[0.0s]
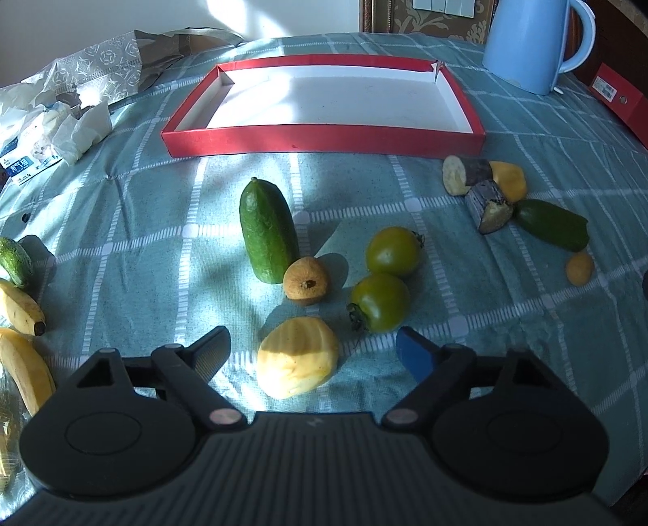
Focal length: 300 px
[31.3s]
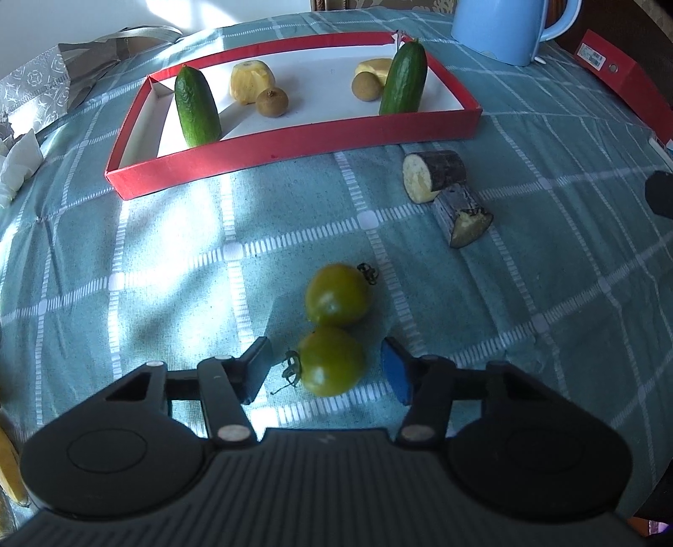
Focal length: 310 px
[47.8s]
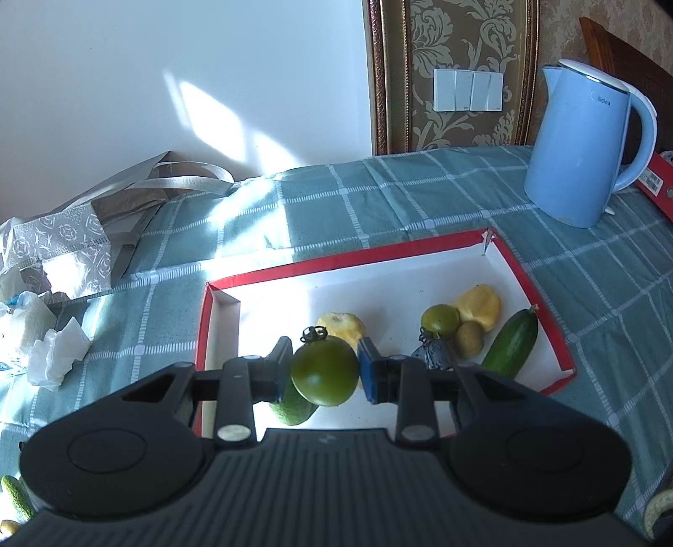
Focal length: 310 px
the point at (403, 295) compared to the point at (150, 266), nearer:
The point at (403, 295)
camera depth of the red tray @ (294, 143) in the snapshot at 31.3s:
21.8 cm
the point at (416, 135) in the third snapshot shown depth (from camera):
57.6 cm
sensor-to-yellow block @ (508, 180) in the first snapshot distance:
21.8 cm
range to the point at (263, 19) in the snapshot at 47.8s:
43.5 cm
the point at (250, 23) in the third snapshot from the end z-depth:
58.3 cm
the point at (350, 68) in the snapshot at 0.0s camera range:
35.2 cm
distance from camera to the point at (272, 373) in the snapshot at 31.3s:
16.0 cm
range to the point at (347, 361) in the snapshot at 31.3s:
13.5 cm
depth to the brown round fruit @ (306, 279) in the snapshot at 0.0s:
17.5 cm
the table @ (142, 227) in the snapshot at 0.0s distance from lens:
23.5 cm
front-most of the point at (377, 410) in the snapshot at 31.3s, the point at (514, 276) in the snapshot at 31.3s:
The point at (377, 410) in the snapshot at 31.3s
